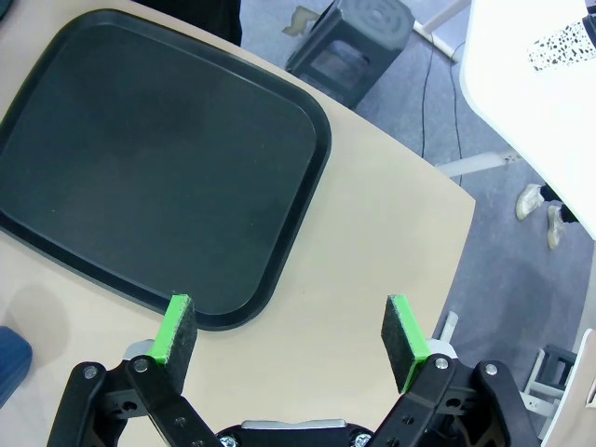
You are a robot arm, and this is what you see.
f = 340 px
Give the pixel coordinates of a stool. Don't guess: give none if it isn't shown.
(364, 33)

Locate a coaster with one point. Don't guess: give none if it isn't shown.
none

